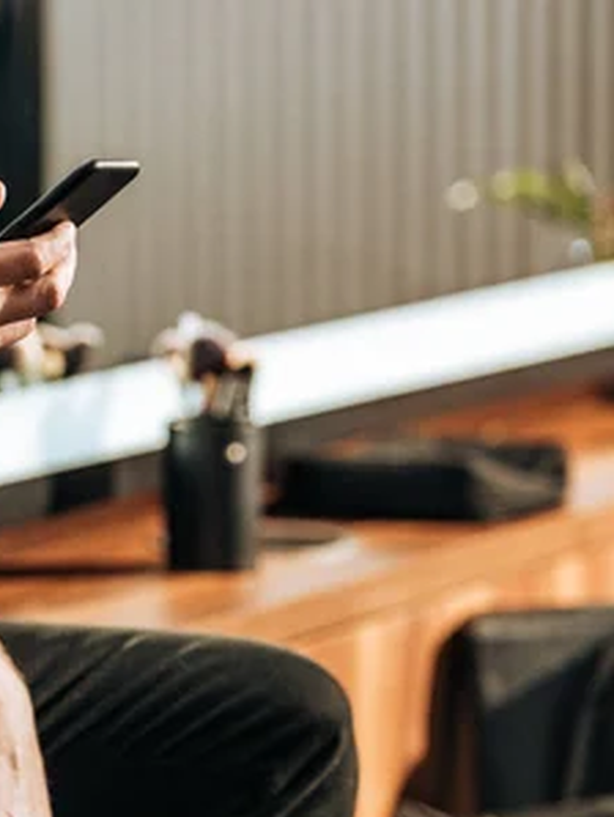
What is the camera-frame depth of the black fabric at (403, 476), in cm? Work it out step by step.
Edge pixels: (278, 480), (568, 480)
True size parallel to the image plane ≈ 25.8 cm
Apparent size = 568 - 278 = 290 px
Focal length ≈ 3960 px
Depth = focal length * true size / apparent size = 3960 * 25.8 / 290 = 352.3 cm
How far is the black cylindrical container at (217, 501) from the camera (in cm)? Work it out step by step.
Edge pixels: (211, 413), (211, 571)
True size parallel to the image plane ≈ 12.8 cm
Apparent size = 571 - 413 = 158 px
Depth = focal length * true size / apparent size = 3960 * 12.8 / 158 = 320.8 cm
